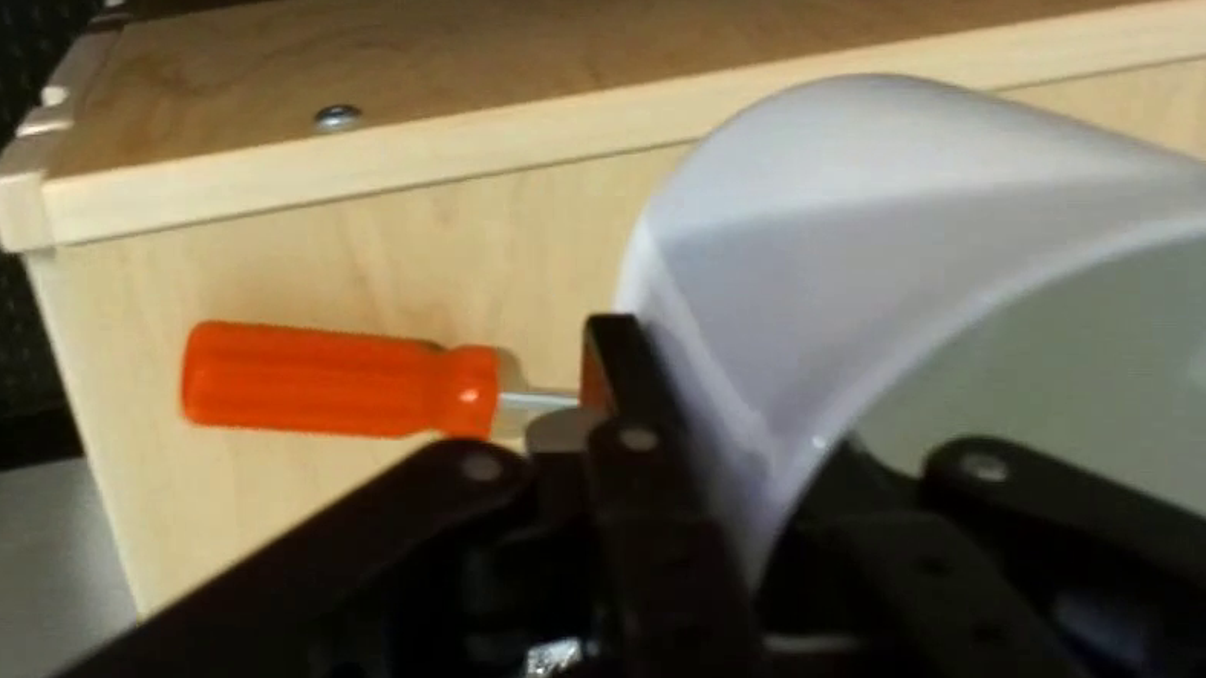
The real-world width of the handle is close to three centimetres.
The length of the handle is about nine centimetres.
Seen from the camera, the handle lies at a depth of thirty centimetres.
